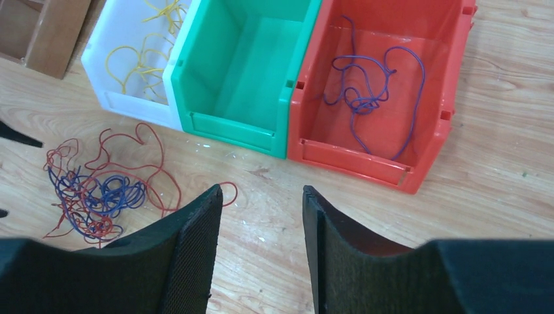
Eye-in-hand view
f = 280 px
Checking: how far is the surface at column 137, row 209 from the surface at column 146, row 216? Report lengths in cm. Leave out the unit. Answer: 1.6
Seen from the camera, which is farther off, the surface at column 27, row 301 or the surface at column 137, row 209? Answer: surface at column 137, row 209
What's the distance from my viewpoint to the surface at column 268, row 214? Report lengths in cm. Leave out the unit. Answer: 29.9
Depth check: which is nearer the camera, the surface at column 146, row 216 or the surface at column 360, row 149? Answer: surface at column 360, row 149
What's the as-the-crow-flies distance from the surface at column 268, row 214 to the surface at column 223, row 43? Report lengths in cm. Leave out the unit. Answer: 19.8
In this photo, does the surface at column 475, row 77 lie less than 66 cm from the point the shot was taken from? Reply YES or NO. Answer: YES.
